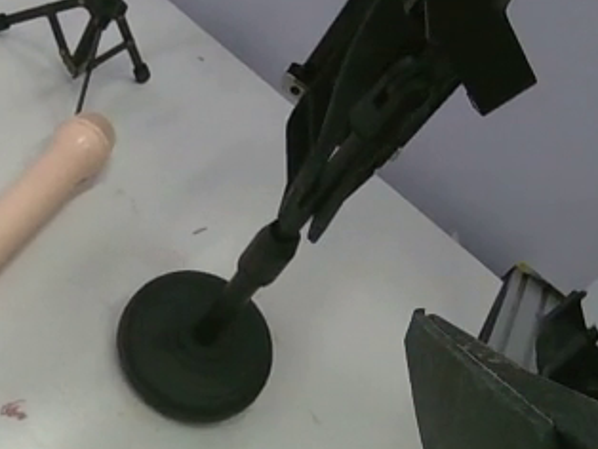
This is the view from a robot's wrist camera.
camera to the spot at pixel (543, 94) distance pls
844 millimeters

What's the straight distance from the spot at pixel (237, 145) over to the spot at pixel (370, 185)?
179 millimeters

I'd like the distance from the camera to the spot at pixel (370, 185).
873 millimeters

